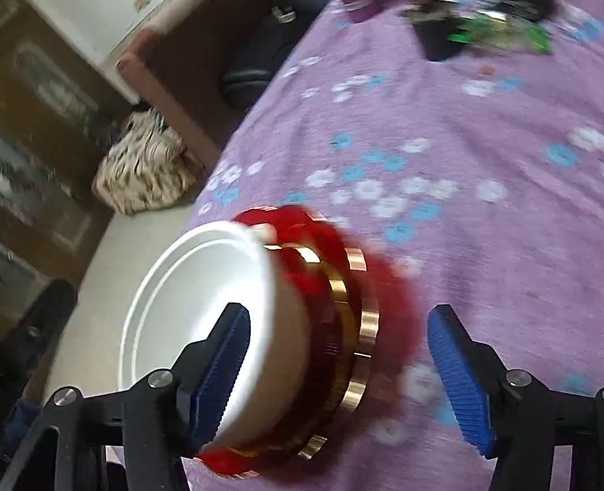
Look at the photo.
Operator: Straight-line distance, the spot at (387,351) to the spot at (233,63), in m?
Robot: About 1.432m.
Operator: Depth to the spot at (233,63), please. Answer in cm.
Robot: About 132.5cm.
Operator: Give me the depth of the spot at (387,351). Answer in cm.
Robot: About 21.6cm.
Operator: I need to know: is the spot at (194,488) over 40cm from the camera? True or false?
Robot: False.
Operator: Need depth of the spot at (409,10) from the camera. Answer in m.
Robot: About 0.317m.
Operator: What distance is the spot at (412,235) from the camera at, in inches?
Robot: About 9.9in.
